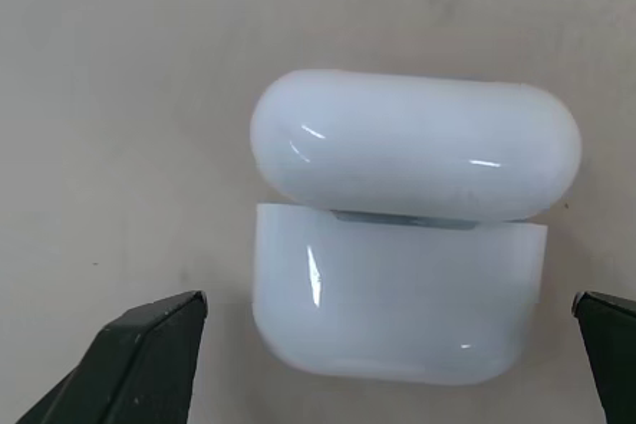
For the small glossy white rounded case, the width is 5 cm.
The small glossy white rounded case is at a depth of 9 cm.
